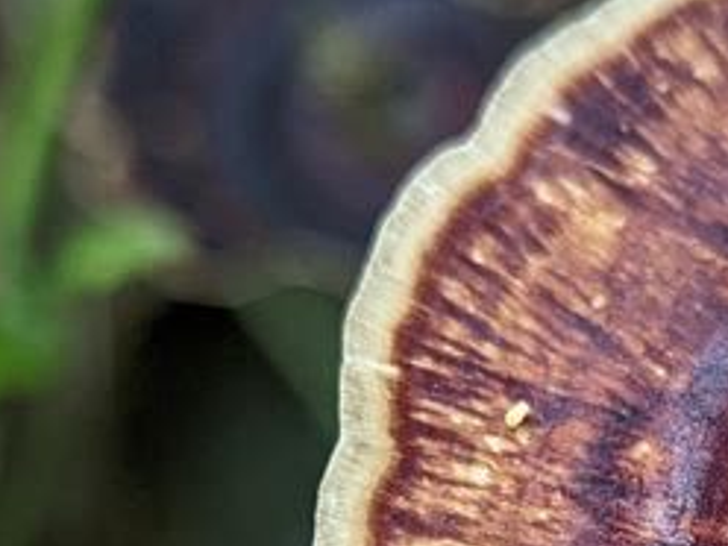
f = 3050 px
distance the green leaf @ 118,250 and the spot at 676,171
(in m) 0.074m
Which one is more distant from the lens: the green leaf @ 118,250 or the spot at 142,171? The spot at 142,171
Quick one: depth of the spot at 676,171? (in m) 0.174m
depth from camera for the spot at 324,192
(in m) 0.283m
How far from the camera would you say the spot at 450,236 is? (in m) 0.170m
